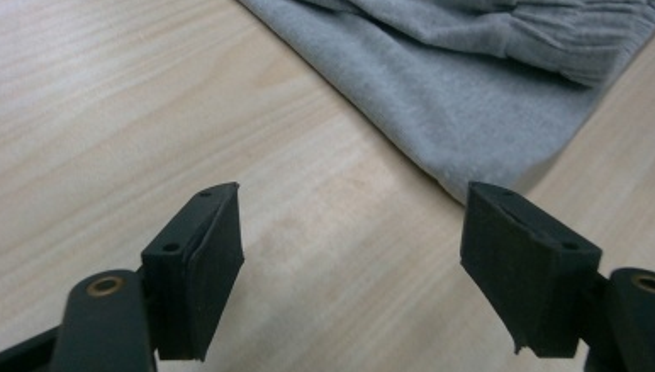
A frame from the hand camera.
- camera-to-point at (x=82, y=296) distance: 6 centimetres
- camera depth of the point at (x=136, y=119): 14 centimetres
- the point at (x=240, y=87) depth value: 16 centimetres
